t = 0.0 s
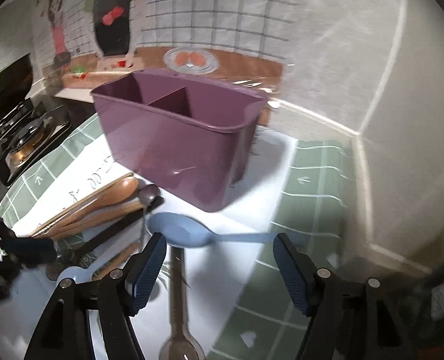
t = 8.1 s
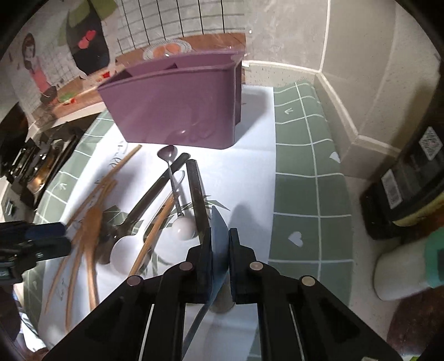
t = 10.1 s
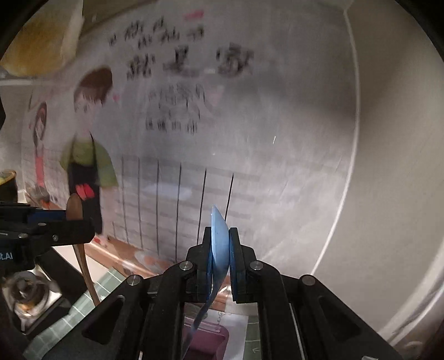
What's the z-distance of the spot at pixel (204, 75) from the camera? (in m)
The distance from the camera to the spot at pixel (204, 75) comes out to 0.215 m.

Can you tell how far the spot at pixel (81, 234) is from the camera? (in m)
From where the picture was taken, the spot at pixel (81, 234) is about 0.093 m away.

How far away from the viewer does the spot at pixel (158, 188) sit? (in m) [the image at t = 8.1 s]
The distance between the lens and the spot at pixel (158, 188) is 0.186 m.

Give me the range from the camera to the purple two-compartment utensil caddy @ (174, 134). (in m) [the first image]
The scene depth at the purple two-compartment utensil caddy @ (174, 134) is 0.140 m.

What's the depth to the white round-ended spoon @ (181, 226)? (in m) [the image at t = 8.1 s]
The estimated depth of the white round-ended spoon @ (181, 226) from the camera is 0.154 m.

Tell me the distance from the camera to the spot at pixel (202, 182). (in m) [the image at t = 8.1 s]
Measured from the camera, the spot at pixel (202, 182) is 0.187 m away.

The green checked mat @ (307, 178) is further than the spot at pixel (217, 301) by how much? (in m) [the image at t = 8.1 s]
The offset in depth of the green checked mat @ (307, 178) relative to the spot at pixel (217, 301) is 0.053 m.

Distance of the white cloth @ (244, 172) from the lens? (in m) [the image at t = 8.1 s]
Judging by eye, the white cloth @ (244, 172) is 0.188 m from the camera.

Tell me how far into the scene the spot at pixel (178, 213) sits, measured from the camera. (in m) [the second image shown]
Seen from the camera, the spot at pixel (178, 213) lies at a depth of 0.167 m.

